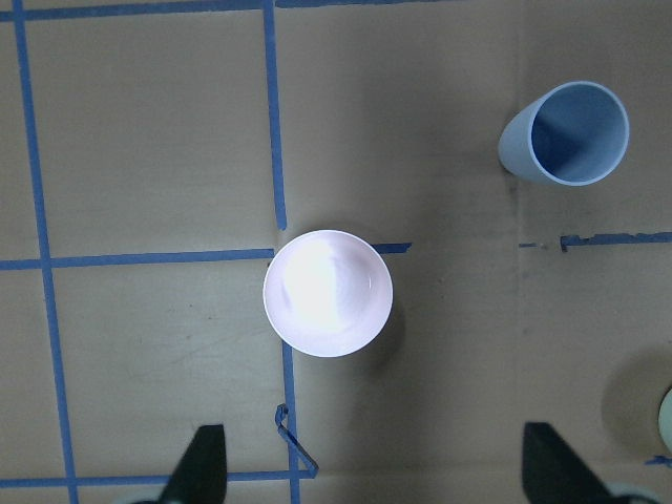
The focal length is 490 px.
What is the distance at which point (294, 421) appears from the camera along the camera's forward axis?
1.671ft

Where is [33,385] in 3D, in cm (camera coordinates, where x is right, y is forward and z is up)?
(-32.2, 50.6, -14.1)

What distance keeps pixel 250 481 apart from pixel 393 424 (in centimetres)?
16.5

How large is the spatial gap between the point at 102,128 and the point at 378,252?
11.68 inches

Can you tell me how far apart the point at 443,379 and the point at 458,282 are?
4.03 inches

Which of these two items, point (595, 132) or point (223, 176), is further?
point (223, 176)

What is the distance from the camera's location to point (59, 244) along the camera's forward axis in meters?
0.488

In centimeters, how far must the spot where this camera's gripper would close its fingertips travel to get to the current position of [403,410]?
36.7

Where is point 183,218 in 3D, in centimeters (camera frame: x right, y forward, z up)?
(-15.7, 48.4, 3.2)

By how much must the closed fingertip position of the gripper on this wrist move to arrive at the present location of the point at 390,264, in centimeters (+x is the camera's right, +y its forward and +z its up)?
(3.8, 32.8, 4.6)

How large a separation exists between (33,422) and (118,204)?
0.252 m

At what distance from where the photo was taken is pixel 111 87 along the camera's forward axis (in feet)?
1.536

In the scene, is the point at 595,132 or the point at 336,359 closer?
the point at 595,132

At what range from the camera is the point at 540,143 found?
472 millimetres

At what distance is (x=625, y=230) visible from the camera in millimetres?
483

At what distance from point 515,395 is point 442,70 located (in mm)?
335

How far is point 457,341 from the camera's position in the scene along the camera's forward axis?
0.498 m

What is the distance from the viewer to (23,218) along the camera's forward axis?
48.4cm

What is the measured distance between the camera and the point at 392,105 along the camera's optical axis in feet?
1.539

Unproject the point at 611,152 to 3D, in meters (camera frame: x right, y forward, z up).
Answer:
(0.214, 0.382, 0.078)

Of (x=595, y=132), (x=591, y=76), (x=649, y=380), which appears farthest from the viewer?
(x=649, y=380)

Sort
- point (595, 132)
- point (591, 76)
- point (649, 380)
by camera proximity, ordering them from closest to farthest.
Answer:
point (595, 132) → point (591, 76) → point (649, 380)

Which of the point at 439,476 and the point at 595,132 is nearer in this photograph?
the point at 595,132

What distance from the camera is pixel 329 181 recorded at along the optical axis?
479mm

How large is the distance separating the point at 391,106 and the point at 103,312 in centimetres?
35.6

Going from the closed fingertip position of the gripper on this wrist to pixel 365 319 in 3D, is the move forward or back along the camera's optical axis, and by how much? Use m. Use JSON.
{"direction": "forward", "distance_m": 0.310}

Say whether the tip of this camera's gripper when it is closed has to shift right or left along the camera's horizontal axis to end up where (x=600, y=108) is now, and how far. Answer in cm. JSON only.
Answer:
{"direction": "right", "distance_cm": 19.4}
